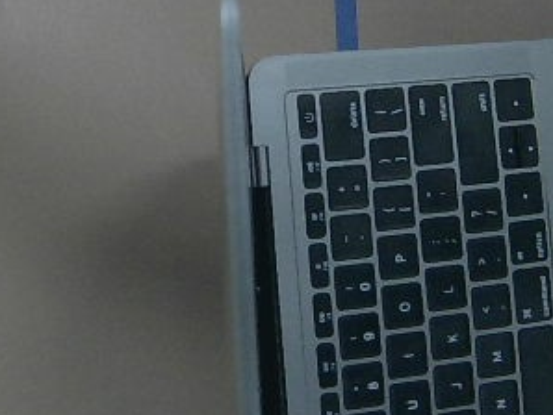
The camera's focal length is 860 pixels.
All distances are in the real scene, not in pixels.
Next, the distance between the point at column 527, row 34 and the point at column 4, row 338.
0.287 m
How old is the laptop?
Can't tell from the photo.
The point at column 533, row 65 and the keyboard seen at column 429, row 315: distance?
0.120 m
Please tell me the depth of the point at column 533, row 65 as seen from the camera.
0.393 m
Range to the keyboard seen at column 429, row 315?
0.394 m
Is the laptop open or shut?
The laptop is open.
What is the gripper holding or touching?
No gripper is visible in the photo, so I can't tell whether it is holding or touching anything.
